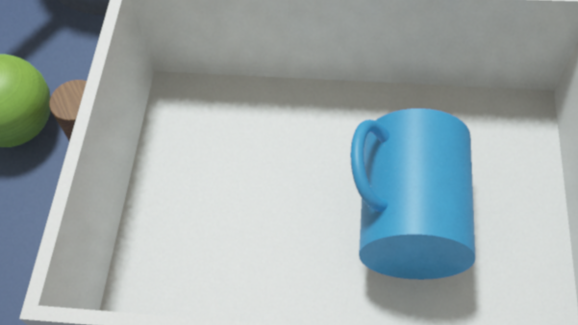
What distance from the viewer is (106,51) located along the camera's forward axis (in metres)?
0.554

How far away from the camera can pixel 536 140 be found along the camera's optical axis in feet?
2.081

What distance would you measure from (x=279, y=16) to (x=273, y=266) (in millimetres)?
214

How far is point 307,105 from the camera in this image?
663 mm

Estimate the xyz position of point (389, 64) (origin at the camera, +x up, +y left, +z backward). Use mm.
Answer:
(90, -92, -650)

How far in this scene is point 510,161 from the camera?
2.049 feet

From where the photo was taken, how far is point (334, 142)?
0.641 metres

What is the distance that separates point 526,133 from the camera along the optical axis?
639 millimetres

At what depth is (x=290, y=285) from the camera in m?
0.573

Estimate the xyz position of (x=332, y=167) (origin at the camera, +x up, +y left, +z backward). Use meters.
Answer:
(-0.005, -0.039, -0.628)

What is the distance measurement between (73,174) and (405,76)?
0.323 meters

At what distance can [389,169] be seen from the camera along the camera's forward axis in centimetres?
53.3

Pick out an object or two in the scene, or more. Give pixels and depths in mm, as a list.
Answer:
- mug (414,194): 514 mm
